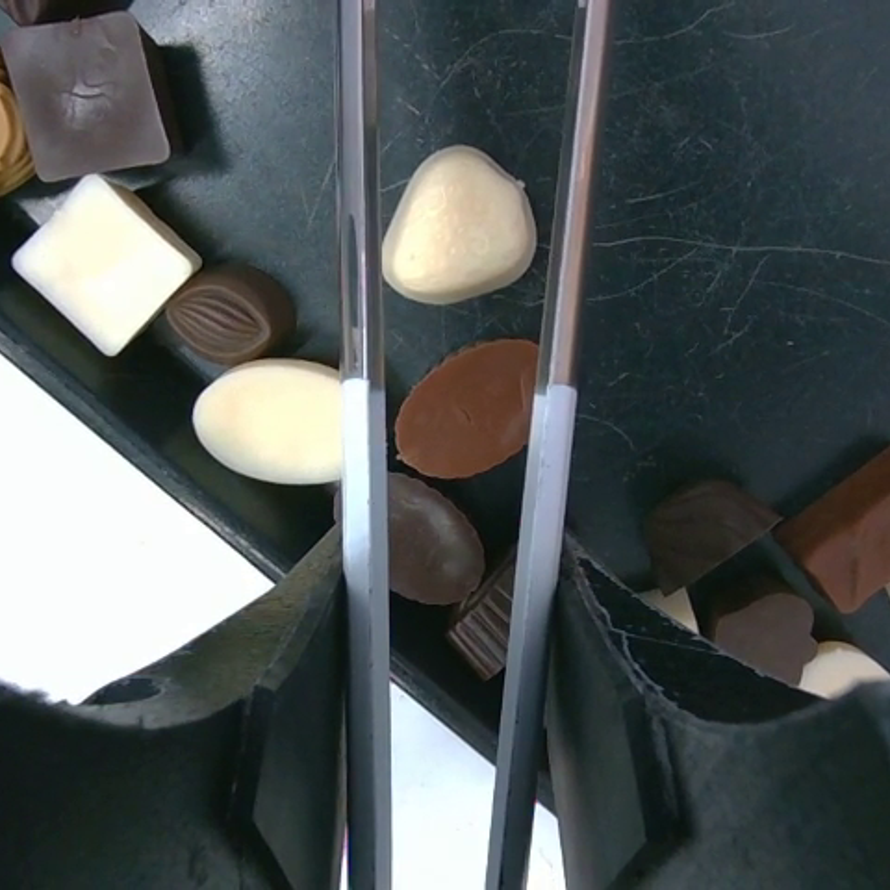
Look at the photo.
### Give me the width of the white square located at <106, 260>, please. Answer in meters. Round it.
0.03 m

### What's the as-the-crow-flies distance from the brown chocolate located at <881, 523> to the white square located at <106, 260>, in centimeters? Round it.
17 cm

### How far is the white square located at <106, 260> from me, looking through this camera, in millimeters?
159 mm

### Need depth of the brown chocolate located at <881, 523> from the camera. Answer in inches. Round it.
7 in

